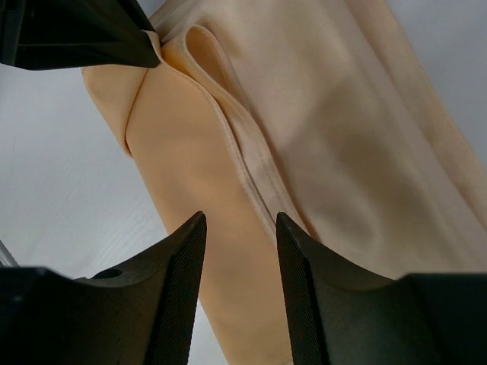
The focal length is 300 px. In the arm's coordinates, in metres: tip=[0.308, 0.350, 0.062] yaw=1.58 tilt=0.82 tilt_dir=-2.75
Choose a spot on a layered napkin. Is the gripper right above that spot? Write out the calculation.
Layered napkin: at (342, 114)
Spot straight below the gripper: (262, 204)
Gap right in the picture ≈ 0.044 m
Gap up in the picture ≈ 0.054 m
Picture right, in the arm's axes = (cos(yaw), sin(yaw)) = (cos(1.58), sin(1.58)) = (-0.009, 1.000)
Picture up, in the arm's axes = (-sin(yaw), cos(yaw)) = (-1.000, -0.009)
Move = gap right × picture right + gap up × picture up = 0.044 × (-0.009, 1.000) + 0.054 × (-1.000, -0.009) = (-0.054, 0.044) m
Goal = tip + move = (0.308, 0.350) + (-0.054, 0.044) = (0.254, 0.394) m
Length of the move = √((-0.054)² + 0.044²) = 0.070 m
Lined up (within 0.02 m)? 0.070 ≥ 0.02, so no
